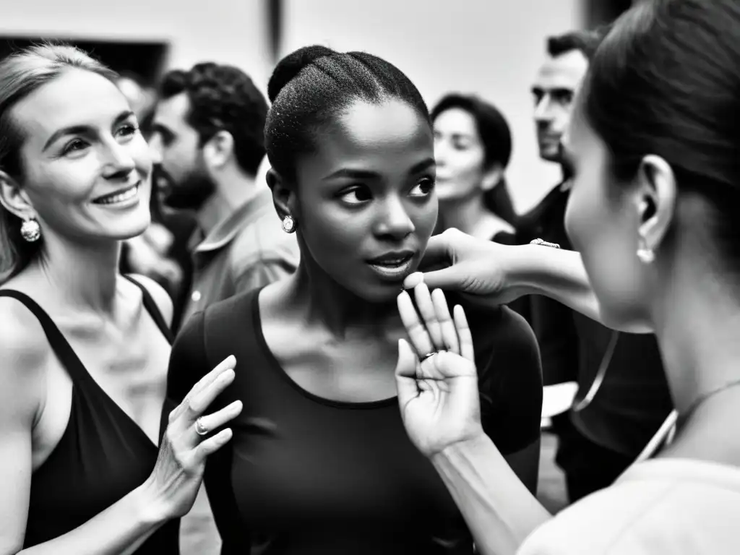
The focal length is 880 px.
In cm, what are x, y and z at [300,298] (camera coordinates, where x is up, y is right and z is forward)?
(-4, -12, 152)

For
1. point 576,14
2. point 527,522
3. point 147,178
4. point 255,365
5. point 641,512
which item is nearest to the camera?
point 641,512

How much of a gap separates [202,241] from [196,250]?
360mm

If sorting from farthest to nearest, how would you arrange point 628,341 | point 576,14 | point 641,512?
point 576,14 > point 628,341 > point 641,512

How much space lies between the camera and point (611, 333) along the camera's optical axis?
2758 millimetres

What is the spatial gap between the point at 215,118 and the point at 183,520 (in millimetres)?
1580

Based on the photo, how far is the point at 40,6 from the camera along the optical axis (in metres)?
5.90

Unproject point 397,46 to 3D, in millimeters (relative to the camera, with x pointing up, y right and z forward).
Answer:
(1695, 204, 6488)

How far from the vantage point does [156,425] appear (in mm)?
1697

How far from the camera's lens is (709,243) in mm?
943

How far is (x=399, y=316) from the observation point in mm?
1490

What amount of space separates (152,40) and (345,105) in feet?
17.3

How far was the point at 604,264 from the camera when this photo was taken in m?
1.04

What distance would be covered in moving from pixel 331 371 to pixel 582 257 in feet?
1.73

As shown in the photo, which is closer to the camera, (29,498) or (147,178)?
(29,498)

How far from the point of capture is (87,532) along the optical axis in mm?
1476

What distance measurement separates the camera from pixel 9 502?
4.72 ft

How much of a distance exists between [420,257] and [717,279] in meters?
0.51

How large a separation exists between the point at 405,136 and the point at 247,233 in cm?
133

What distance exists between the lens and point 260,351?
1.47 m

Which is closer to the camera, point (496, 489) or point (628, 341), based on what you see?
point (496, 489)

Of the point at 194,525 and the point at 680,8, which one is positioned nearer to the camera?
the point at 680,8

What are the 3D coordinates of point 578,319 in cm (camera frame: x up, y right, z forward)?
(-14, 69, 291)
